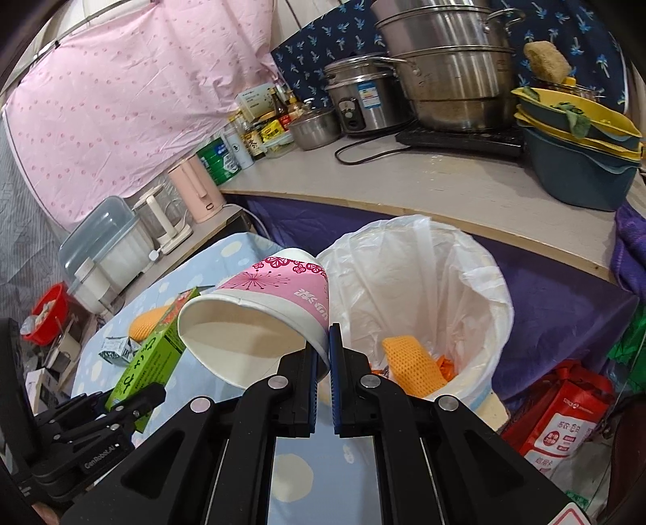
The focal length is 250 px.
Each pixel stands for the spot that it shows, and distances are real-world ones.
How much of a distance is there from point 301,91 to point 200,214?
2.606 feet

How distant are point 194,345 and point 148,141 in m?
1.063

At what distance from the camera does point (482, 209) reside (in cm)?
27.5

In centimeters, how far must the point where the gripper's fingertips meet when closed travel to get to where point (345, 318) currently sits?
25.6

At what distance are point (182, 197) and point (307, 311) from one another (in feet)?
2.975

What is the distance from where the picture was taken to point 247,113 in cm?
98.3

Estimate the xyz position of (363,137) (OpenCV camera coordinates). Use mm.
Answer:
(120, -408, 680)

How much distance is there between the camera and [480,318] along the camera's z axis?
23.8cm

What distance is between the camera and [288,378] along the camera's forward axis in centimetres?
8.2

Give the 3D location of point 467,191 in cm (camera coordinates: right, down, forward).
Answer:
(21.2, -11.9, 31.5)

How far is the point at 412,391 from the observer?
1.054ft

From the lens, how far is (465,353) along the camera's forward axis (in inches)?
11.48

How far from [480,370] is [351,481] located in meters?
0.142

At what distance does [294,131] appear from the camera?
749 millimetres

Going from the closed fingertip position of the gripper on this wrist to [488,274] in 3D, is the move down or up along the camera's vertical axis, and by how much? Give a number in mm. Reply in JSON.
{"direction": "up", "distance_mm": 34}

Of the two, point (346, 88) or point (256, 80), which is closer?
point (346, 88)

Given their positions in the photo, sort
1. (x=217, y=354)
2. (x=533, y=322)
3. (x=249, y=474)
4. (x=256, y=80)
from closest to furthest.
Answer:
(x=249, y=474)
(x=217, y=354)
(x=533, y=322)
(x=256, y=80)

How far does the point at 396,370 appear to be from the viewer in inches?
13.91

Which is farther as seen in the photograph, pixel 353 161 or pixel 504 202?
pixel 353 161

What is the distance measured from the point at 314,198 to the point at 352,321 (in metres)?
0.249

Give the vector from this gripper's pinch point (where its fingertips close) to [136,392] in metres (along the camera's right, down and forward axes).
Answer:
(-0.142, 0.054, 0.002)

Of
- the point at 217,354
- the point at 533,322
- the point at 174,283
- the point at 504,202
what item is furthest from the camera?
the point at 174,283

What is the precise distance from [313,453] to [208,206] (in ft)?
2.830

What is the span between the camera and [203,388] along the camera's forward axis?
0.273 m

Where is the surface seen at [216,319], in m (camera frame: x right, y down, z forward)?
(-0.061, 0.027, 0.132)

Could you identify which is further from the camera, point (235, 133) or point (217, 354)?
point (235, 133)

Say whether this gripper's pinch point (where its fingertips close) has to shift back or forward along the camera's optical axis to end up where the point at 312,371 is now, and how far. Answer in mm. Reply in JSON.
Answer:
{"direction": "back", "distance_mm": 44}
